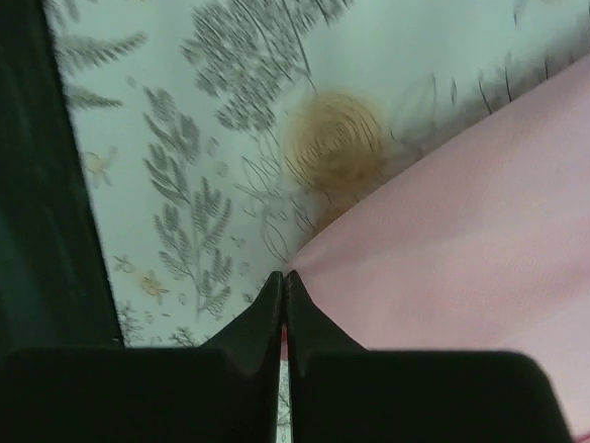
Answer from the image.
Operator: From where this photo was taken, how far away is the spot at pixel (338, 108)?
Robot: 15.2 centimeters
Operator: Please tell me the depth of the spot at pixel (502, 289) as seen from the camera.
Robot: 16.8 centimeters
Operator: Is the spot at pixel (401, 10) set back farther from the camera than the spot at pixel (198, 161)?
Robot: no
Operator: How far off is the spot at pixel (304, 97) from the spot at pixel (338, 108)?
Robot: 1.4 centimeters
